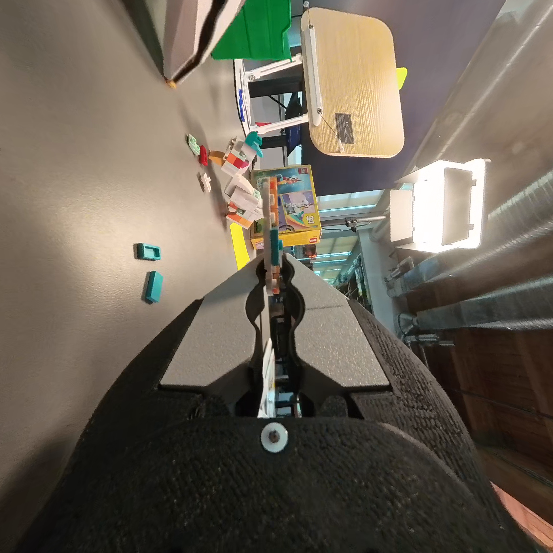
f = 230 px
In this image, the depth of the surface at (547, 296) is roughly 1944 mm.
distance from the surface at (547, 296) to the surface at (271, 265) is roughly 2924 mm
Between the surface at (29, 22) and the surface at (379, 187), the one that lies farther from the camera is the surface at (379, 187).
The estimated distance from the surface at (379, 187) to the surface at (96, 323) is 2660 mm.
The surface at (96, 323) sits 92 mm from the camera.
The surface at (271, 265) sits 109 mm from the camera.
Measured from the camera, the closer of the surface at (174, 321) and the surface at (405, 313) is the surface at (174, 321).
The distance separating the surface at (174, 321) and the surface at (405, 313) is roughly 5238 mm.
